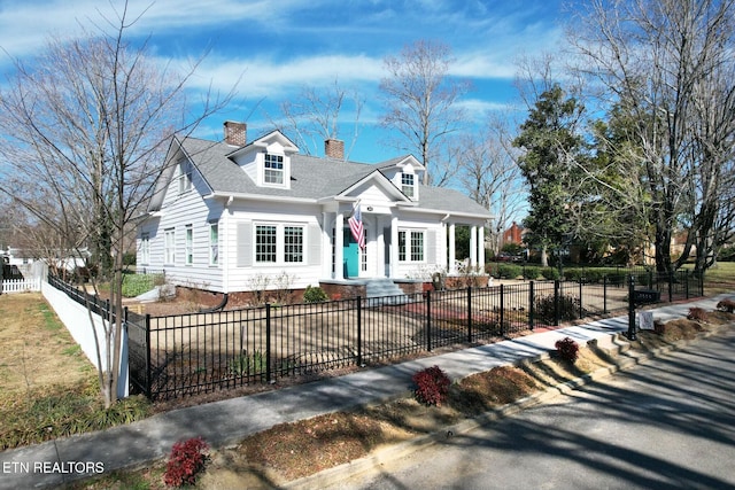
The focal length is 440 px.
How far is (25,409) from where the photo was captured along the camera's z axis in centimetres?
557

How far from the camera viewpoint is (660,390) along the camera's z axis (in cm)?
715

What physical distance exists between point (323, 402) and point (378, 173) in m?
12.7

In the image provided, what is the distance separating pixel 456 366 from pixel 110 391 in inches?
206

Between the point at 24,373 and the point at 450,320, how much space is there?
30.3 ft

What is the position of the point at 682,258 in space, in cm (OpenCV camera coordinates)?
(1429, 62, 2017)

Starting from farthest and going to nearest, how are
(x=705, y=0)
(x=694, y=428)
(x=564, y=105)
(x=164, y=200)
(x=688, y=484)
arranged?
(x=564, y=105), (x=164, y=200), (x=705, y=0), (x=694, y=428), (x=688, y=484)

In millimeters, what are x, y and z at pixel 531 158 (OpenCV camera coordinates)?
(10265, -5403, 27906)

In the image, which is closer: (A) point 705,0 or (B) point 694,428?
(B) point 694,428

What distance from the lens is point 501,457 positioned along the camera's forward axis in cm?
486

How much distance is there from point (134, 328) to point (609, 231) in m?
20.2

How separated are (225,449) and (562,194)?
23795 millimetres

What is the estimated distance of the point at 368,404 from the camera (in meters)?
5.89

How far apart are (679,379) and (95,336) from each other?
9236 millimetres

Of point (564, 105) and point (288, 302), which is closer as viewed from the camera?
point (288, 302)

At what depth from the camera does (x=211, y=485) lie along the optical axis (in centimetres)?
405

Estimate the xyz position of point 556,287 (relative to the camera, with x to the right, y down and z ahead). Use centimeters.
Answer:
(498, 112, 1172)

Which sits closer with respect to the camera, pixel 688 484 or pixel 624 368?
pixel 688 484

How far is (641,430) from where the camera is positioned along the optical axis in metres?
5.52

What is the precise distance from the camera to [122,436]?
4848mm

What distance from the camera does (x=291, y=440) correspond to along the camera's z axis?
4.83 m

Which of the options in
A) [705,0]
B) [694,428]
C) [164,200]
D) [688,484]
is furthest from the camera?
[164,200]

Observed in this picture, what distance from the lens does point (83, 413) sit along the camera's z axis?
17.3 ft
